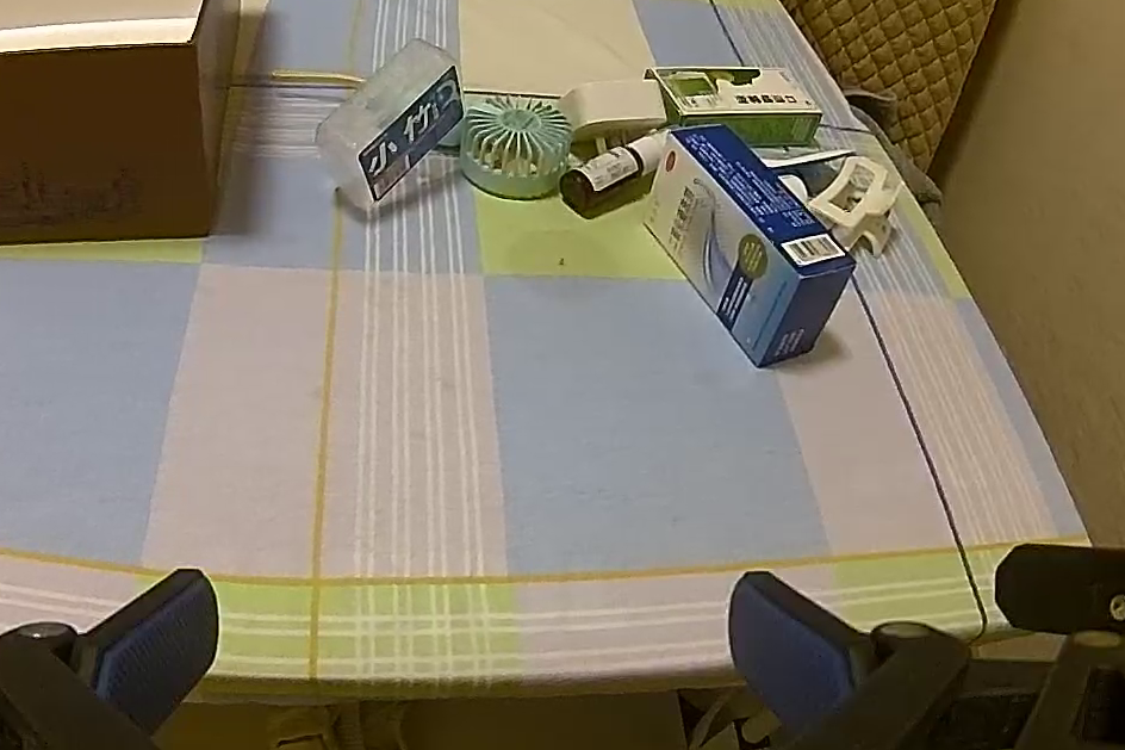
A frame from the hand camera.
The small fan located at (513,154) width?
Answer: Approx. 6.1 centimetres
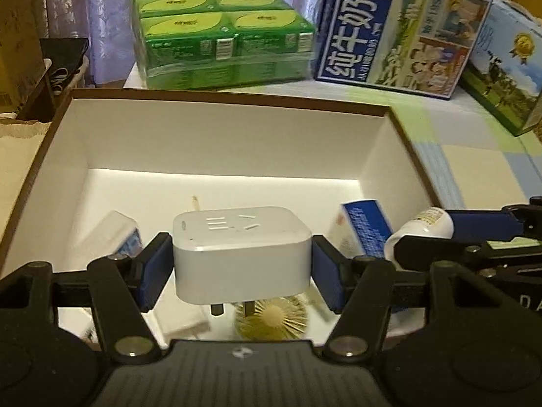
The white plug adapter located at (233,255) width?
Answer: Approx. 5.1 centimetres
